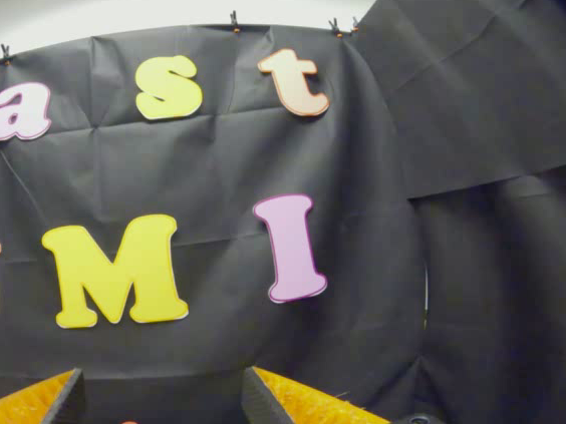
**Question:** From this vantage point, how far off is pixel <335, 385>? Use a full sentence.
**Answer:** Pixel <335, 385> is at a depth of 845 mm.

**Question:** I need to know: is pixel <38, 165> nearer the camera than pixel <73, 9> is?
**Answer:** Yes

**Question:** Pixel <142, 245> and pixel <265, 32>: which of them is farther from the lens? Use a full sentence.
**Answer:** Measured from the camera, the farther of pixel <142, 245> and pixel <265, 32> is pixel <265, 32>.

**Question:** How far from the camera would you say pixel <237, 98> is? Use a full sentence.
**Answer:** The camera's distance to pixel <237, 98> comes out to 883 mm.

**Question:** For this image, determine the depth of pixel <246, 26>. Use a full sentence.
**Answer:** The estimated depth of pixel <246, 26> from the camera is 935 mm.

